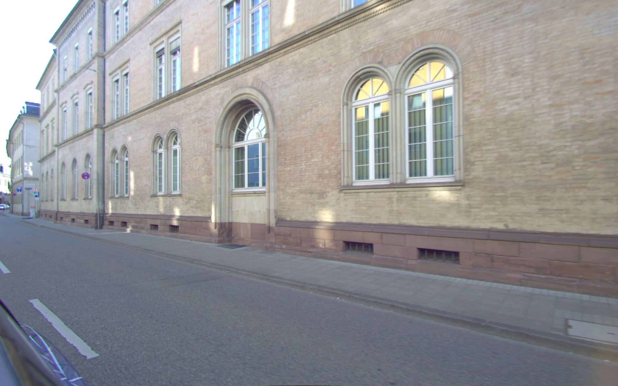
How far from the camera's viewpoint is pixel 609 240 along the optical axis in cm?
473

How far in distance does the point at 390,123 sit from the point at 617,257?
441 cm

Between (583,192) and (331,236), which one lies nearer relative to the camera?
(583,192)

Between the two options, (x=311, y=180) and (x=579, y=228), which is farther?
(x=311, y=180)

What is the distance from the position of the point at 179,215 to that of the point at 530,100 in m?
12.2

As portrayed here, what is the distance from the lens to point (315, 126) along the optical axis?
8484 mm

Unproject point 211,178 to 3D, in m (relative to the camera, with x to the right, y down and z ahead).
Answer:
(-3.38, -0.49, 11.75)

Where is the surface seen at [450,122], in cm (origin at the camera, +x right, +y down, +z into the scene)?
(315, -145, 694)

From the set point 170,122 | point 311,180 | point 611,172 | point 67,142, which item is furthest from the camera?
point 67,142

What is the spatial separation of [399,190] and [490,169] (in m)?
1.76

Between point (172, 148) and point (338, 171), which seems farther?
point (172, 148)

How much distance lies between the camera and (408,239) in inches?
264

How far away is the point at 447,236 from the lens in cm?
624

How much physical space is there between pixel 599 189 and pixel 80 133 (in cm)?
2510

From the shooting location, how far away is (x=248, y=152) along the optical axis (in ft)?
36.4

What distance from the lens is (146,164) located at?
15364 mm

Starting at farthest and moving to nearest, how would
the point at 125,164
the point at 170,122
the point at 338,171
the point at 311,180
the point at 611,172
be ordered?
1. the point at 125,164
2. the point at 170,122
3. the point at 311,180
4. the point at 338,171
5. the point at 611,172

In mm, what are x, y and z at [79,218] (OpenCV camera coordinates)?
(-14762, 1672, 21067)

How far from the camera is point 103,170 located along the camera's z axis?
1899cm

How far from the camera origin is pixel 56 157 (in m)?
25.0

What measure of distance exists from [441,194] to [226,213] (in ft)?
24.7

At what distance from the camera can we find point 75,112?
22665 mm

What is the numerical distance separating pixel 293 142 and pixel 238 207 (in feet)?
11.8
